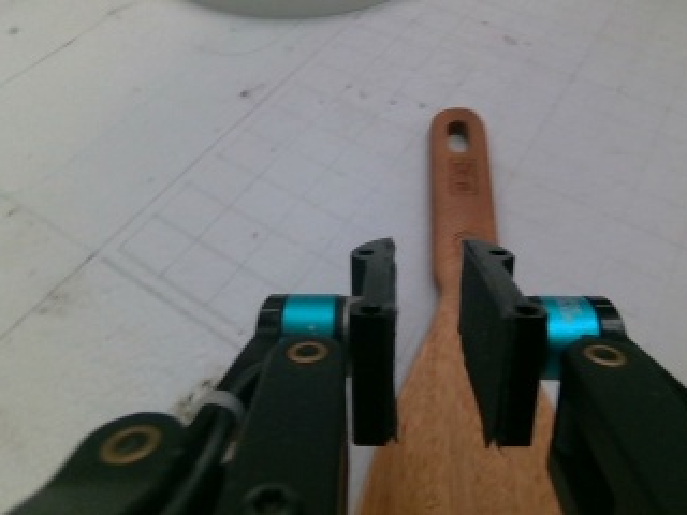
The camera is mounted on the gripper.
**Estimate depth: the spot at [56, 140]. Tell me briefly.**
Looks like 9.1 inches.

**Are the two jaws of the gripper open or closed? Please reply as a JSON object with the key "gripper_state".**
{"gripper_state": "open"}

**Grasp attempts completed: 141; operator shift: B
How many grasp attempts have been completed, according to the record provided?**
A total of 141 grasp attempts have been completed.

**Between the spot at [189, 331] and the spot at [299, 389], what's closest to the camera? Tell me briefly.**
Going with the spot at [299, 389].

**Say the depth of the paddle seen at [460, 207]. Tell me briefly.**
7.1 inches or so.

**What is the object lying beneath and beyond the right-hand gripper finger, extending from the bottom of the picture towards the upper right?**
A wooden spatula

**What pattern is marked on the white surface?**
The white surface is marked with a grid of thin lines.

